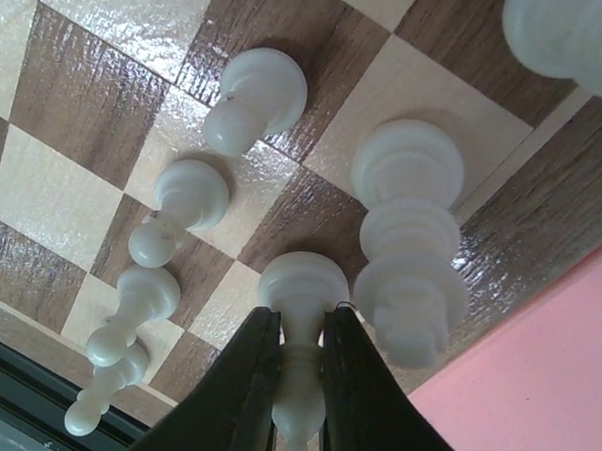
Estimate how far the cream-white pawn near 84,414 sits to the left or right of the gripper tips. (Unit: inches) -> left 2.2 in
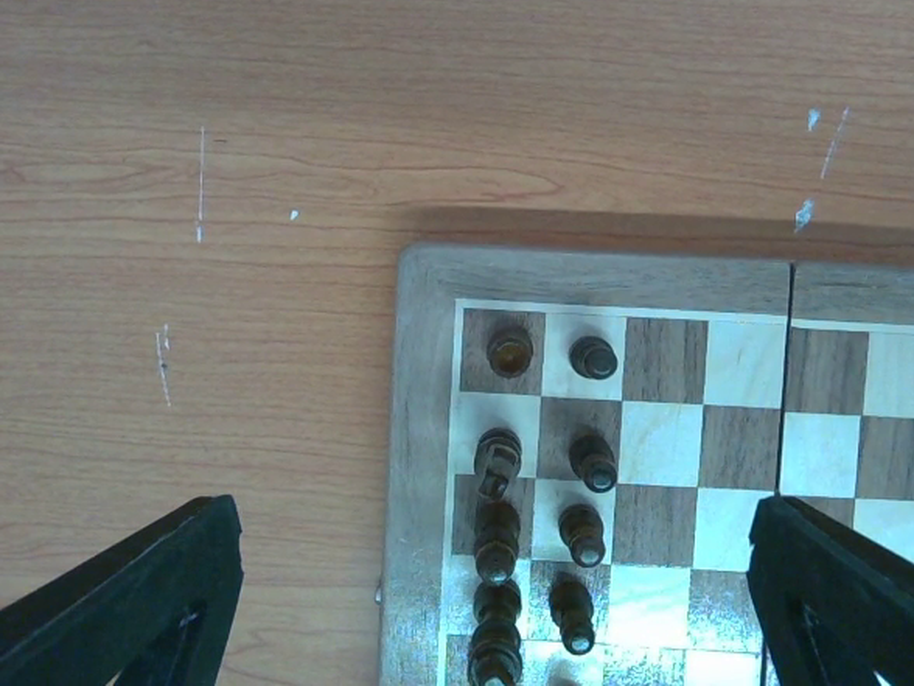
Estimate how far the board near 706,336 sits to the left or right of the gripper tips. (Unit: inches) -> right 3.0 in
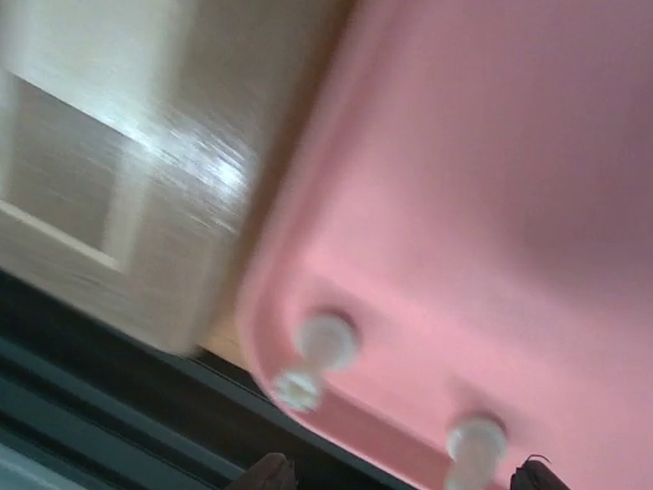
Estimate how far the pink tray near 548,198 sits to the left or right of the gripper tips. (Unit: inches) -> right 1.3 in
